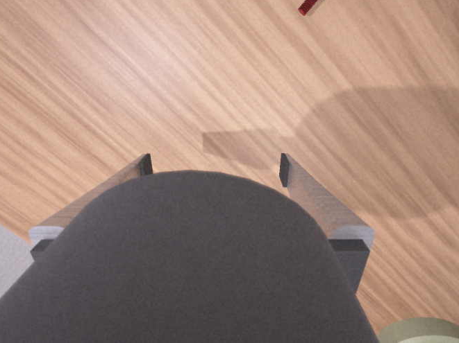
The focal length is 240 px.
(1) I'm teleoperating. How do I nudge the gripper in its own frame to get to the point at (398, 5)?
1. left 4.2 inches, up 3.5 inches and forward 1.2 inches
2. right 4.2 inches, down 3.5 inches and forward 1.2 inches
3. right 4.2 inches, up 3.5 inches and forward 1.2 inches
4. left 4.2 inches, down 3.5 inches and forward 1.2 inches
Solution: 3
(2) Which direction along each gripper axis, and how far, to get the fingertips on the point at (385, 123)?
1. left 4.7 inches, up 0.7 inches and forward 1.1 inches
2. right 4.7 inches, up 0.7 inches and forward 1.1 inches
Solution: 2
